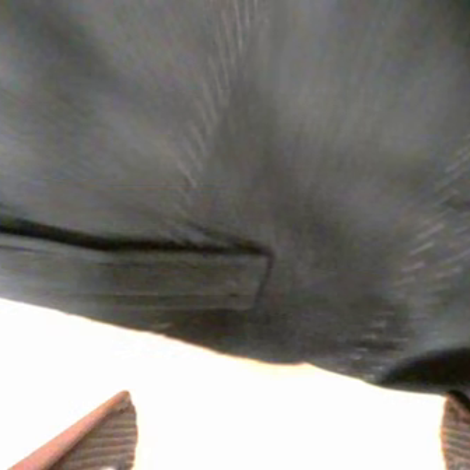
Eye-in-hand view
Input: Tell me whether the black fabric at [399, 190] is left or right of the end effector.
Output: right
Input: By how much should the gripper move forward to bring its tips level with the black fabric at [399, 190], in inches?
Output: 1.0 inches
